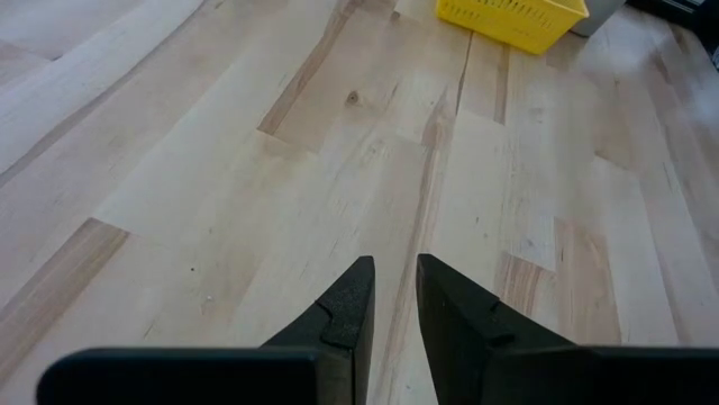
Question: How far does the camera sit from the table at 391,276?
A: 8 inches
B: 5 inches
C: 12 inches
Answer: A

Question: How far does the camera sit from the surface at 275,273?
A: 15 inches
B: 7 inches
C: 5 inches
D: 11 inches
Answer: B

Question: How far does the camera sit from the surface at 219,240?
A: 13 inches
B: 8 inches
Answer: B

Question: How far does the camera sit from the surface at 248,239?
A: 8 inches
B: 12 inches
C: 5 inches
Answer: A

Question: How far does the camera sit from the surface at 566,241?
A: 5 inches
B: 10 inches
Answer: B

